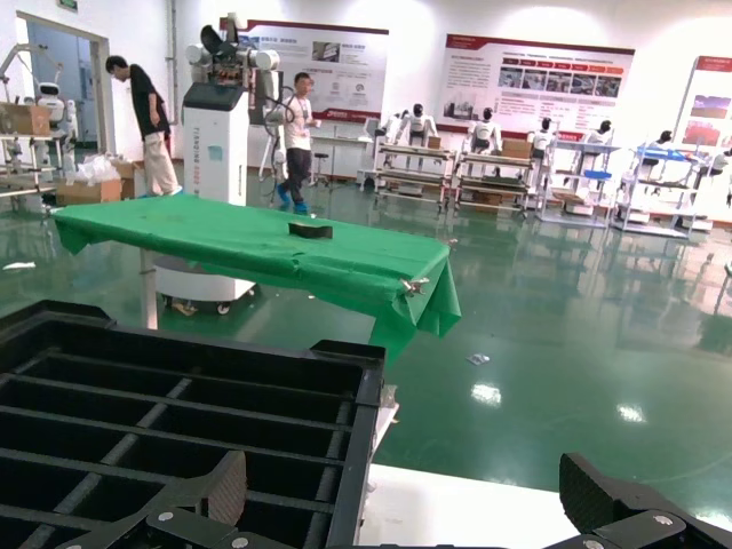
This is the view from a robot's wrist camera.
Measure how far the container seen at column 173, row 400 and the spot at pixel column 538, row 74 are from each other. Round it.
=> 22 ft
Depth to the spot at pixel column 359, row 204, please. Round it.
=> 19 ft
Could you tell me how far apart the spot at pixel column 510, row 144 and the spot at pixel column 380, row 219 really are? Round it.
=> 7 ft
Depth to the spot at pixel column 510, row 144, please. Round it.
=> 20 ft
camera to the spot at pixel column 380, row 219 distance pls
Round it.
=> 17 ft
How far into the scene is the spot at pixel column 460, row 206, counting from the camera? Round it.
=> 21 ft
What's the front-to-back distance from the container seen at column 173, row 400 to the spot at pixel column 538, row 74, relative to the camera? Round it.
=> 18 ft
